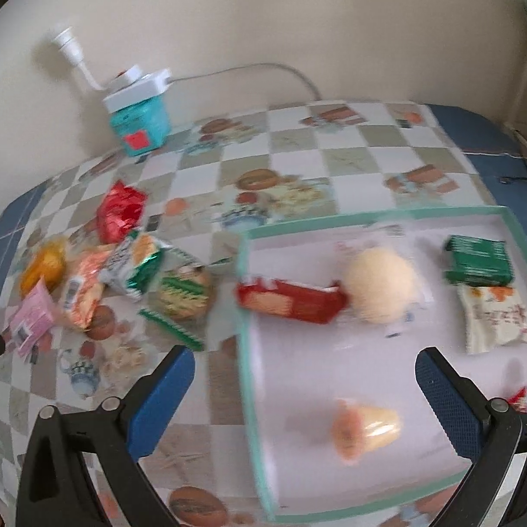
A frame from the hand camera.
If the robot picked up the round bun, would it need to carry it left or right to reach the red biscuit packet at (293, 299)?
left
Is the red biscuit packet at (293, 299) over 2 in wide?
no
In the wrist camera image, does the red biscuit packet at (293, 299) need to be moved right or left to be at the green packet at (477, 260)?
right
